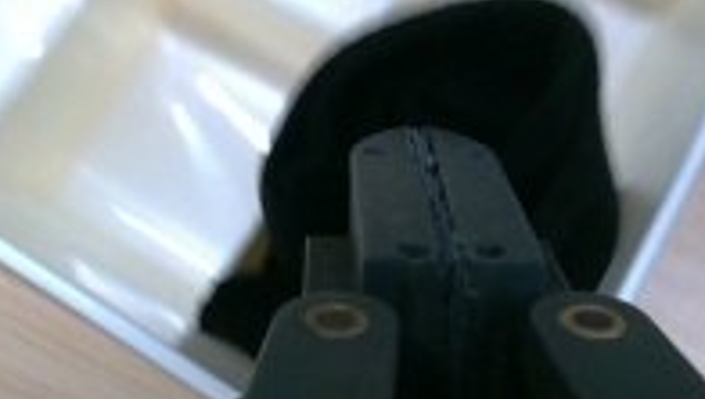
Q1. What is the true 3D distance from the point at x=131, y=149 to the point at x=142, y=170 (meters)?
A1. 0.006 meters

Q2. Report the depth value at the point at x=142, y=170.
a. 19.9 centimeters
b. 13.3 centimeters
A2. a.

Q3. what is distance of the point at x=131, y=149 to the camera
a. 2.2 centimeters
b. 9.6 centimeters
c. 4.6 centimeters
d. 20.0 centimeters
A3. d.

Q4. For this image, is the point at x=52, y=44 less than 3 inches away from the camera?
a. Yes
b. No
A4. b.

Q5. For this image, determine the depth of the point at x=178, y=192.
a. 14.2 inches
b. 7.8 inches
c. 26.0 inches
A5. b.

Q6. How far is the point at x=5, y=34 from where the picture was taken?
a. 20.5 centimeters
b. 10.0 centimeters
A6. a.

